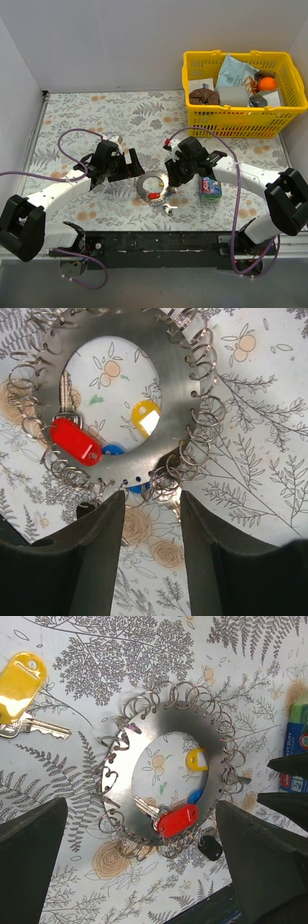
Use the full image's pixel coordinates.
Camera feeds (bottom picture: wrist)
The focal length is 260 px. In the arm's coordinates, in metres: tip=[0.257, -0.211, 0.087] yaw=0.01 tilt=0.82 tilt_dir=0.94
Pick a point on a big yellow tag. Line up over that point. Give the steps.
Big yellow tag: pixel (13, 685)
Where the gripper would land: (94, 779)
Error right in the image ≈ -0.052 m
Error up in the image ≈ 0.069 m
Image right, in the arm's axes = (cos(yaw), sin(yaw)) = (cos(0.01), sin(0.01)) = (1.000, 0.010)
Image up, in the arm's axes = (-sin(yaw), cos(yaw)) = (-0.010, 1.000)
Move = error right × image right + error up × image up = -0.052 × (1.000, 0.010) + 0.069 × (-0.010, 1.000) = (-0.053, 0.068) m
New position = tip + move = (0.257, -0.211) + (-0.053, 0.068) = (0.204, -0.143) m
Length of the move = √((-0.053)² + 0.068²) = 0.086 m
Lined up to begin with (within 0.02 m)? 0.086 ≥ 0.02, so no
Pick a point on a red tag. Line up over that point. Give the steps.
Red tag: pixel (177, 819)
Where the gripper would land: (94, 779)
Error right in the image ≈ 0.082 m
Error up in the image ≈ -0.051 m
Image right, in the arm's axes = (cos(yaw), sin(yaw)) = (cos(0.01), sin(0.01)) = (1.000, 0.010)
Image up, in the arm's axes = (-sin(yaw), cos(yaw)) = (-0.010, 1.000)
Move = error right × image right + error up × image up = 0.082 × (1.000, 0.010) + (-0.051) × (-0.010, 1.000) = (0.083, -0.050) m
New position = tip + move = (0.257, -0.211) + (0.083, -0.050) = (0.340, -0.261) m
Length of the move = √(0.083² + (-0.050)²) = 0.097 m
Lined up to begin with (within 0.02 m)? 0.097 ≥ 0.02, so no
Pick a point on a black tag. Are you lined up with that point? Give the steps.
Black tag: pixel (211, 847)
Where the gripper would land: (94, 779)
Error right in the image ≈ 0.140 m
Error up in the image ≈ -0.103 m
Image right, in the arm's axes = (cos(yaw), sin(yaw)) = (cos(0.01), sin(0.01)) = (1.000, 0.010)
Image up, in the arm's axes = (-sin(yaw), cos(yaw)) = (-0.010, 1.000)
Move = error right × image right + error up × image up = 0.140 × (1.000, 0.010) + (-0.103) × (-0.010, 1.000) = (0.141, -0.102) m
New position = tip + move = (0.257, -0.211) + (0.141, -0.102) = (0.398, -0.313) m
Length of the move = √(0.141² + (-0.102)²) = 0.174 m
Lined up (within 0.02 m)? 0.174 ≥ 0.02, so no
